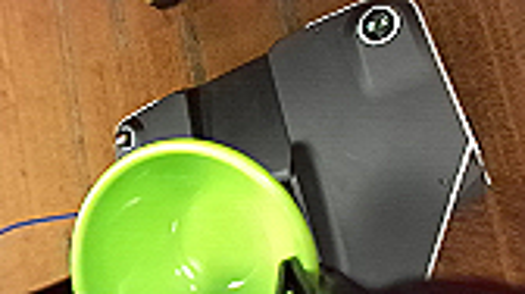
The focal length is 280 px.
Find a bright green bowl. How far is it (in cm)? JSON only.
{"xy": [189, 226], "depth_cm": 16.5}
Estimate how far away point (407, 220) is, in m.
0.402
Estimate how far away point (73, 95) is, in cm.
113.1
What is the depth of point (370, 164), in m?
0.426
